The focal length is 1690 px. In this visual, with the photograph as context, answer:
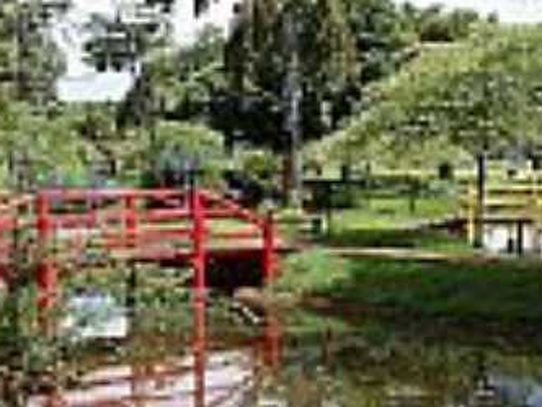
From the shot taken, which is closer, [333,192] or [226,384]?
[226,384]

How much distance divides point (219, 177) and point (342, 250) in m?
31.0

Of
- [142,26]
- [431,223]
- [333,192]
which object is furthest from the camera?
[142,26]

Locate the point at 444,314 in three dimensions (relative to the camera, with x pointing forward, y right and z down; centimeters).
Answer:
(3179, 328, 209)

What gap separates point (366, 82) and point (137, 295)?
171 feet

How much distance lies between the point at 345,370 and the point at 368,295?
24.6 ft

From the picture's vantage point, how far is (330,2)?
5172 centimetres

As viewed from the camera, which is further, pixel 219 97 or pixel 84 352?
pixel 219 97

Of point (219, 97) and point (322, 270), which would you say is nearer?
point (322, 270)

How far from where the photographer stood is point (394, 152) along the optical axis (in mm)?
42894

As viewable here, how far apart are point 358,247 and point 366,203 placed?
20.3 meters

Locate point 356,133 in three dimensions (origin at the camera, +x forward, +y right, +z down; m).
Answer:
(43.84, 2.23, -1.82)

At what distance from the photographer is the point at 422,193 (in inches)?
2572

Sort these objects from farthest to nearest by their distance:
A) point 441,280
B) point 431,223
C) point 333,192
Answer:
point 333,192
point 431,223
point 441,280

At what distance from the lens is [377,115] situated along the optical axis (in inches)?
1692

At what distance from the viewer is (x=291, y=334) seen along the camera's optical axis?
103 feet

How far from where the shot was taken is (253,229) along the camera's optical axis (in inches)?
1608

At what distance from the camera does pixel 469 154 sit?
42.3 m

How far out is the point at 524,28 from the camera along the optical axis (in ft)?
137

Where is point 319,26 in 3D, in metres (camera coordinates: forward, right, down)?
(52.34, 1.49, -5.46)

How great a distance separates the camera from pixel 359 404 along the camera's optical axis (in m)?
23.2

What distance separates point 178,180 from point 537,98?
26597 millimetres

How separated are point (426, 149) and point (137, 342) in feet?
45.3
